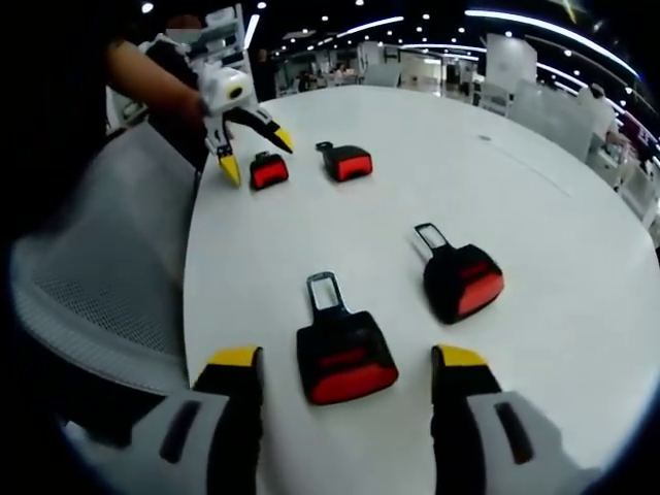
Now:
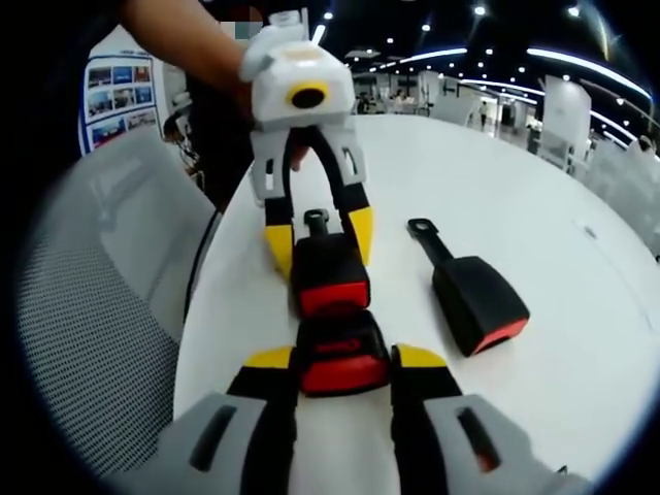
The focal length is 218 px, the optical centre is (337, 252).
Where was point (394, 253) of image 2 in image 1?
[305, 159]
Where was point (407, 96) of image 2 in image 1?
[347, 68]
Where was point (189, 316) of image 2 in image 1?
[193, 213]
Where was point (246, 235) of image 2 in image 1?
[221, 175]
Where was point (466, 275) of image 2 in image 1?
[336, 151]
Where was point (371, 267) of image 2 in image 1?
[292, 166]
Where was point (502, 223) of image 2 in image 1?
[387, 137]
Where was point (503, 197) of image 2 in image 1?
[397, 126]
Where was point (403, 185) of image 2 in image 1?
[319, 131]
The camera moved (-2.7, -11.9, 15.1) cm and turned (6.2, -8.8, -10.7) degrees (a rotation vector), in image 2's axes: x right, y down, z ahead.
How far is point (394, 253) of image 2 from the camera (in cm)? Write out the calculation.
In image 1: (305, 159)
Lens distortion: too large to triangulate
Depth ~ 19.8 cm
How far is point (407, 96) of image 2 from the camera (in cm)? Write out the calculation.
In image 1: (347, 68)
Lens distortion: too large to triangulate
Depth ~ 416.9 cm
